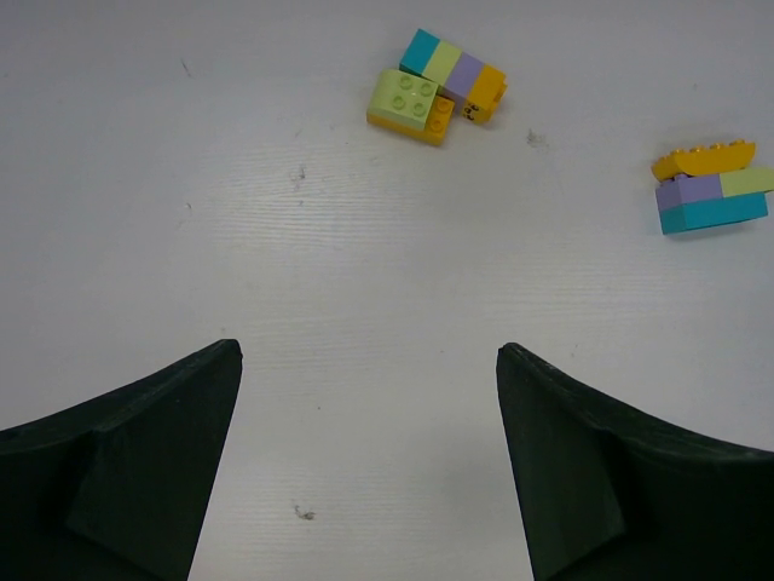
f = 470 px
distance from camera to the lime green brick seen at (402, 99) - 34.4 centimetres
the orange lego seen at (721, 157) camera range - 35.2 centimetres
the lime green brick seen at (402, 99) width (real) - 4.3 centimetres
